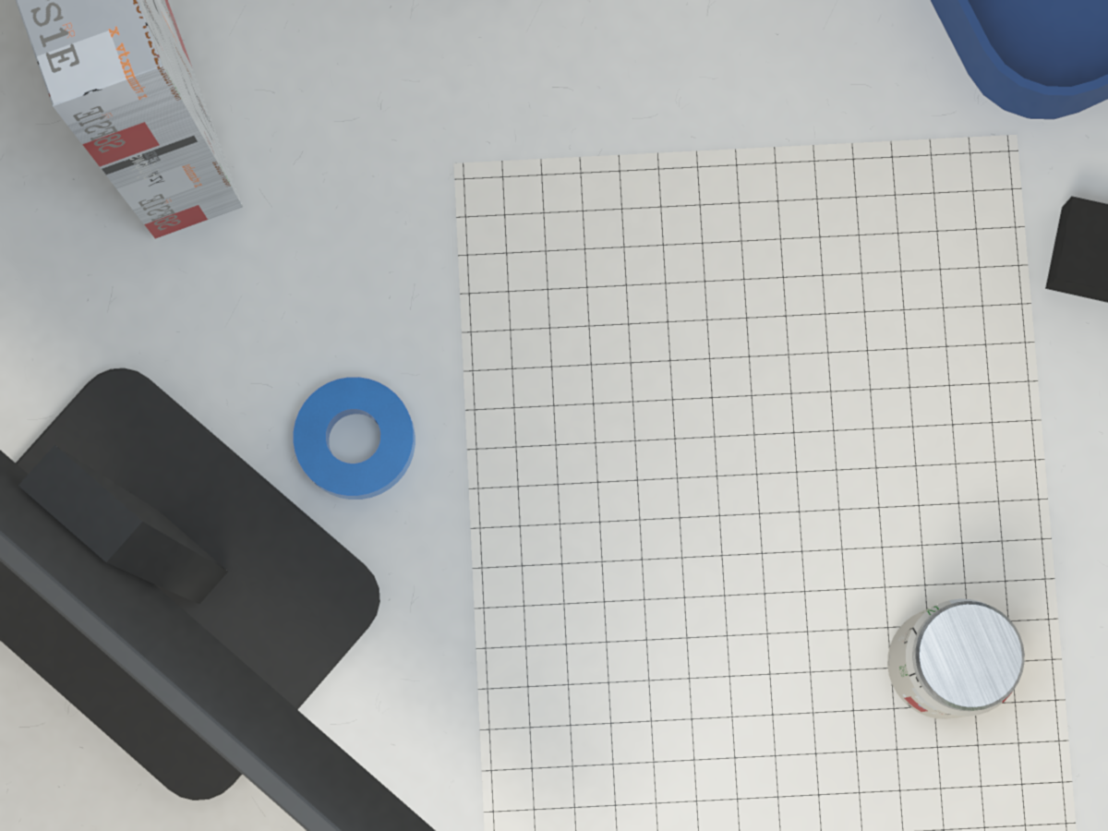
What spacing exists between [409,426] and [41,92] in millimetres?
306

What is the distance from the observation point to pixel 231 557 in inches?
51.59

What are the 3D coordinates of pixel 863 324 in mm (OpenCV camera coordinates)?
(184, -54, 1339)

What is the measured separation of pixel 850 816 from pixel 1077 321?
12.64 inches

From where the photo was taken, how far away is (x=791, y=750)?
51.21 inches

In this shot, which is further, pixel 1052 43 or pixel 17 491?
pixel 1052 43

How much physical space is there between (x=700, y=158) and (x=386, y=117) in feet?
0.62

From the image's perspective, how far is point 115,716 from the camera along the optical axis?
1.30 meters

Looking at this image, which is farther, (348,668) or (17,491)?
(348,668)

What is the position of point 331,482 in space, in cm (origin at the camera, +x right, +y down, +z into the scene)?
(-12.8, 3.9, 130.8)

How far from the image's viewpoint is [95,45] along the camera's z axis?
3.550ft

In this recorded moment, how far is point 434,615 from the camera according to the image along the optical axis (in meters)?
1.31

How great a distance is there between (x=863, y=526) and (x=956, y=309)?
0.464 ft

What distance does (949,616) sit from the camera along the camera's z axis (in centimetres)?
121.6

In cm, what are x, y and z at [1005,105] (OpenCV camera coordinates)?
(27.0, -18.5, 135.1)

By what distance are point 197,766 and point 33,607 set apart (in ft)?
0.44

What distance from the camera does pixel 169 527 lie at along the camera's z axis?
3.994 feet

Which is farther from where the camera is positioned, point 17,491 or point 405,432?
point 405,432

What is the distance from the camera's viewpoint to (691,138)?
1.36 metres

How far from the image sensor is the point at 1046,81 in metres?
1.36

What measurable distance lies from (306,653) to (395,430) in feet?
0.45
